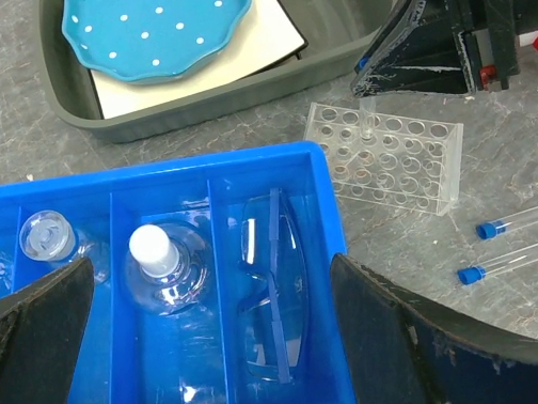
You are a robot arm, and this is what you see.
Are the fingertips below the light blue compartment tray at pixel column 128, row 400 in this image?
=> No.
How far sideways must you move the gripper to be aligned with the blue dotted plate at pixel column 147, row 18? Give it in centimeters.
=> Just about 6.8 centimeters to the left.
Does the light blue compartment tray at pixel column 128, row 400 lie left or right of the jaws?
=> Easy: left.
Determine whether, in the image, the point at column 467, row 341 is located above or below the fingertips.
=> In the image, the point at column 467, row 341 is below the fingertips.
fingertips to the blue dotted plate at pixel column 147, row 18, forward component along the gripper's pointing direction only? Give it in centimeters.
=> 35.0 centimeters ahead.
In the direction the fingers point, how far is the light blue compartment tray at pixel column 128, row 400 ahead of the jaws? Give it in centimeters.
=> 1.4 centimeters forward.
